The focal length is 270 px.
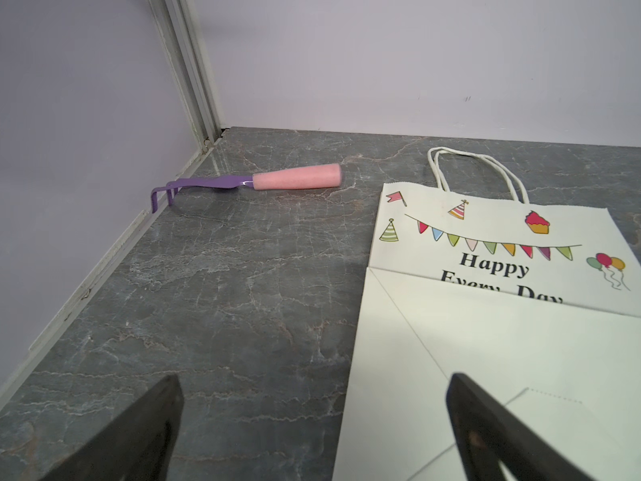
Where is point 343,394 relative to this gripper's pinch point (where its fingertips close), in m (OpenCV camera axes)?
(0.019, 0.046, 0.084)

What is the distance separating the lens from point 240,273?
9.66 inches

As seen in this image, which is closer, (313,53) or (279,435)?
(279,435)

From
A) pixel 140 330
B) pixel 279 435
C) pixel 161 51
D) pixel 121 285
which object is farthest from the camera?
pixel 161 51

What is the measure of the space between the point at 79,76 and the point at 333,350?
1.170 feet

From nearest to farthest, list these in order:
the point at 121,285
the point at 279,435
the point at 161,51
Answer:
the point at 279,435
the point at 121,285
the point at 161,51

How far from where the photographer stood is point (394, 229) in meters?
0.262

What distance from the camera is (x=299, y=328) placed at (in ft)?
0.687

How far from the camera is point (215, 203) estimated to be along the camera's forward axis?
31.2cm

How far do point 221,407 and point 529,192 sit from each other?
35.8cm

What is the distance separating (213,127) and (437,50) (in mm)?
357

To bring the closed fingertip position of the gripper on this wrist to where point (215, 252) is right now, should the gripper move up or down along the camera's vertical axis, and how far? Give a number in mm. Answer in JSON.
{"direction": "up", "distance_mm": 38}

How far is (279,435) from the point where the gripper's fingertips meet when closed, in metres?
0.096

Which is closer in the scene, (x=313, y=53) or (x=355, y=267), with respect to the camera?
(x=355, y=267)

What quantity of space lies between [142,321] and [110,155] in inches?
8.02

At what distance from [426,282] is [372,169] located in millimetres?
175

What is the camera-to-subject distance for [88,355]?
20.0 centimetres

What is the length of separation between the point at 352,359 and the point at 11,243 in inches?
11.78

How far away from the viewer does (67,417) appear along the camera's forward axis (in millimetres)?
174

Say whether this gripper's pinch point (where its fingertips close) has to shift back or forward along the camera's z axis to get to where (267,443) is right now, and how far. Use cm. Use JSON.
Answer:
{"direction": "forward", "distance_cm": 6.7}

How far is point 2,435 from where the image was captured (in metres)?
0.168

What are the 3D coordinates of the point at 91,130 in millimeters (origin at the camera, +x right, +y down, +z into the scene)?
(-249, -112, 281)

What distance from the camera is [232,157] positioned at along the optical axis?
1.252ft

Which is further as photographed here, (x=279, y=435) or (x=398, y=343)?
(x=398, y=343)

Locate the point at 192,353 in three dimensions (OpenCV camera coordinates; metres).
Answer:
(-0.096, 0.079, 0.198)

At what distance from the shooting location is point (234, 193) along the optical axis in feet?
1.059

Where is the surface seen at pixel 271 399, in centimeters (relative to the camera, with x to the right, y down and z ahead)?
(-3.2, 9.8, 17.8)
